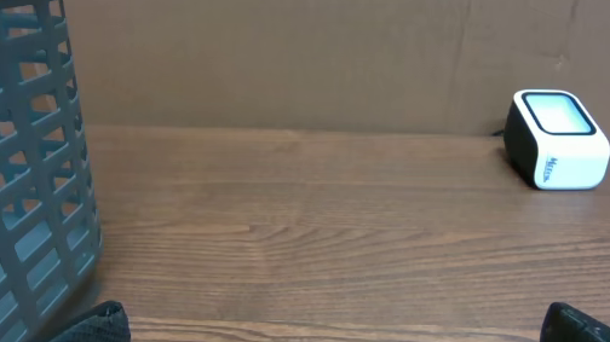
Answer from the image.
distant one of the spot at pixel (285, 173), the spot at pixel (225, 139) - The spot at pixel (225, 139).
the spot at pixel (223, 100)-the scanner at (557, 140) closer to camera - The scanner at (557, 140).
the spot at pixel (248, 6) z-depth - 0.552 m.
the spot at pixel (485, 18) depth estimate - 0.526 m.
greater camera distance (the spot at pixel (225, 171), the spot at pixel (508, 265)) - The spot at pixel (225, 171).
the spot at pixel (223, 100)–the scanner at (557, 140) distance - 0.461 m.
